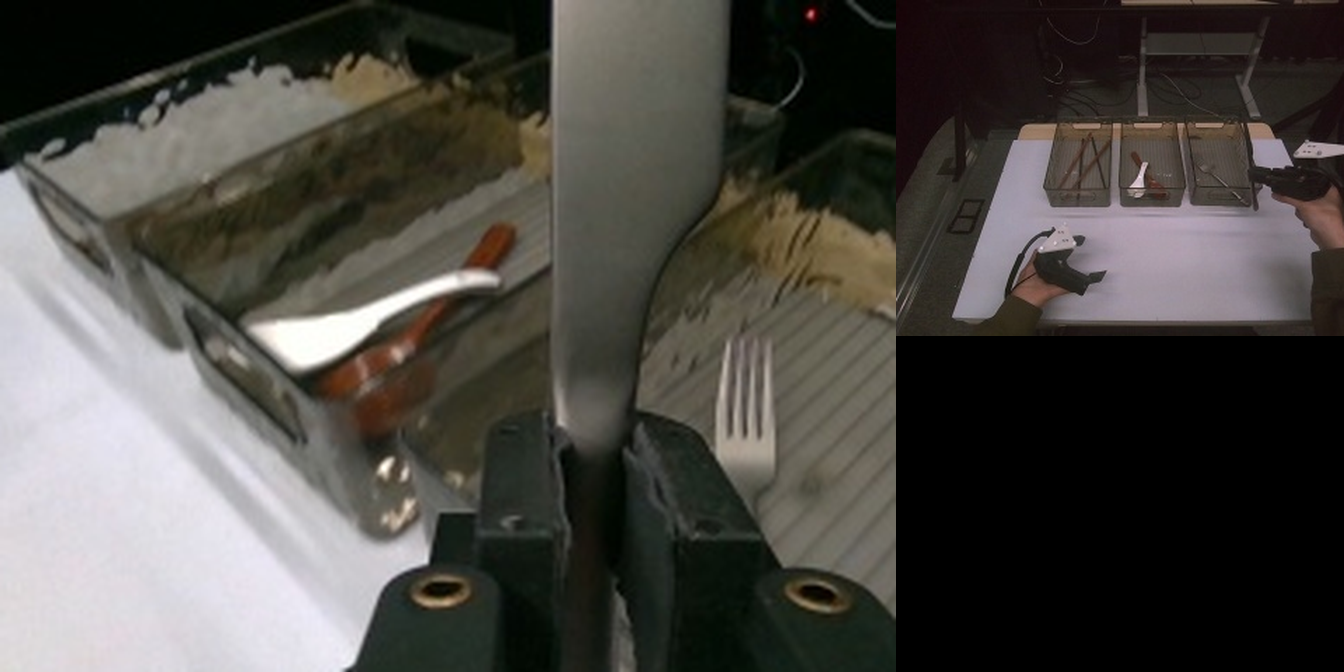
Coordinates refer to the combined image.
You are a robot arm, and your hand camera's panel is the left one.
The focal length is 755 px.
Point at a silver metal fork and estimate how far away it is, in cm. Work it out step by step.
Location: (744, 417)
Edge pixels: (717, 417), (773, 417)
Size in the image = 773 - 717 = 56 px
Actual size: about 2.2 cm
Distance = focal length * actual size / size in the image = 755 * 2.2 / 56 = 29.7 cm
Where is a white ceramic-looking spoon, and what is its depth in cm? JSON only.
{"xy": [340, 320], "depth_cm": 36.3}
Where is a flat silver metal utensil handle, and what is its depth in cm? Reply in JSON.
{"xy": [634, 226], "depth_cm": 8.6}
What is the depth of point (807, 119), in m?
1.61
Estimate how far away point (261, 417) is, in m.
0.30
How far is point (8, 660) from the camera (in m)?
0.27
